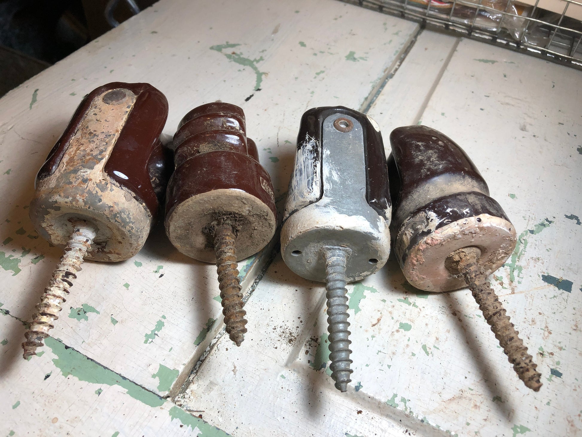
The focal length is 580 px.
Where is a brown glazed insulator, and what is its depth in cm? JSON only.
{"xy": [99, 189], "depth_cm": 22.5}
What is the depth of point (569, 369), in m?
0.240
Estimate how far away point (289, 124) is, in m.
0.335
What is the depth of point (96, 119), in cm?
24.4
